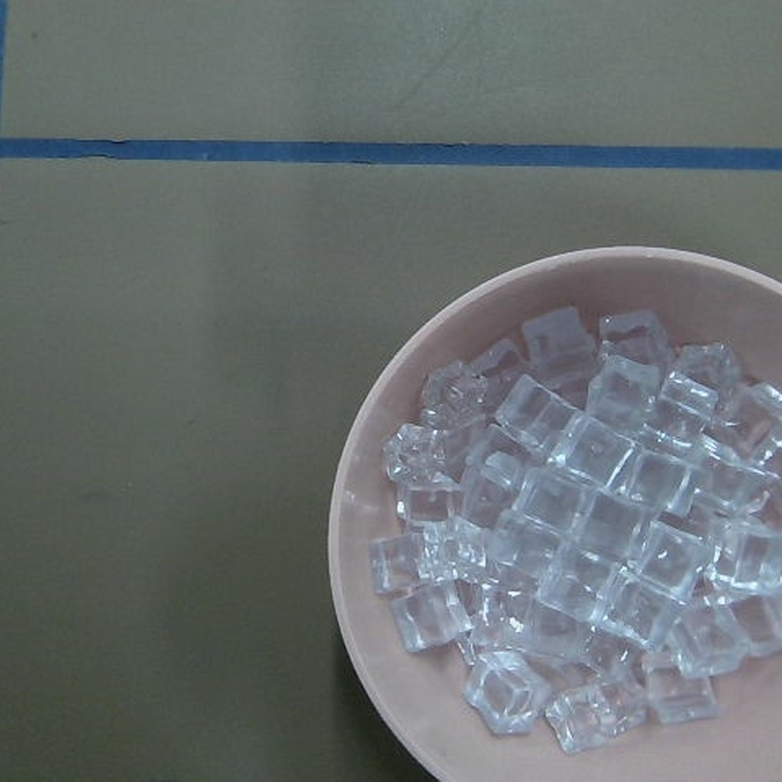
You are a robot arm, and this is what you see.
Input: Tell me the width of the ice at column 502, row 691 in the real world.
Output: I'd say 3.0 cm.
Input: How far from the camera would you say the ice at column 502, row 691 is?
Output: 29.7 cm, roughly.
